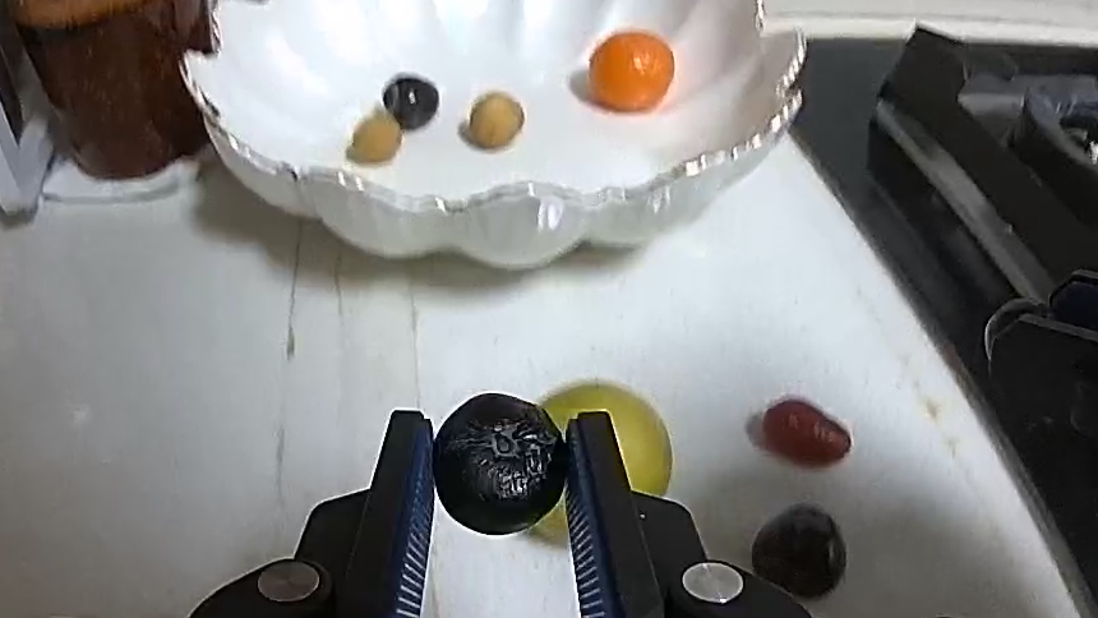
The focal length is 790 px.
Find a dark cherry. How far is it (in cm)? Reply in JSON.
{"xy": [411, 101], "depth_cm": 38.0}
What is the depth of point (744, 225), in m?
0.345
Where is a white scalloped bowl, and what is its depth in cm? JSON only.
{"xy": [481, 9], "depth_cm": 46.5}
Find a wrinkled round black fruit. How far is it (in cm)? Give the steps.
Position in the image: (496, 447)
Edge pixels: (499, 395), (499, 534)
Size in pixels = 534 - 395 = 139 px
Actual size ≈ 2.2 cm
Depth = focal length × actual size / size in pixels = 790 × 2.2 / 139 = 12.5 cm
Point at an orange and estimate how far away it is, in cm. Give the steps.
Position in the image: (631, 72)
Edge pixels: (589, 71), (673, 71)
Size in pixels = 673 - 589 = 84 px
Actual size ≈ 4.3 cm
Depth = focal length × actual size / size in pixels = 790 × 4.3 / 84 = 40.4 cm
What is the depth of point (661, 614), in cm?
7.0
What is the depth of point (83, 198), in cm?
36.6
